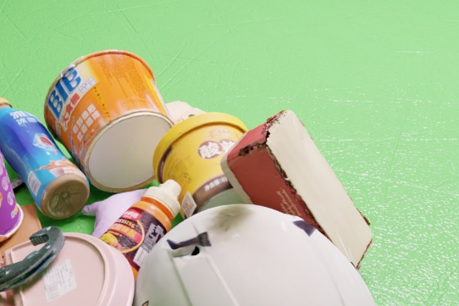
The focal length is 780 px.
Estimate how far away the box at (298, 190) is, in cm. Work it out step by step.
Opposite edges: (259, 124), (355, 268)
Real size ≈ 17.3 cm
Size in pixels = √((355 − 259)² + (268 − 124)²) = 173 px
Distance = focal length × real size ÷ size in pixels = 780 × 17.3 ÷ 173 = 78.0 cm
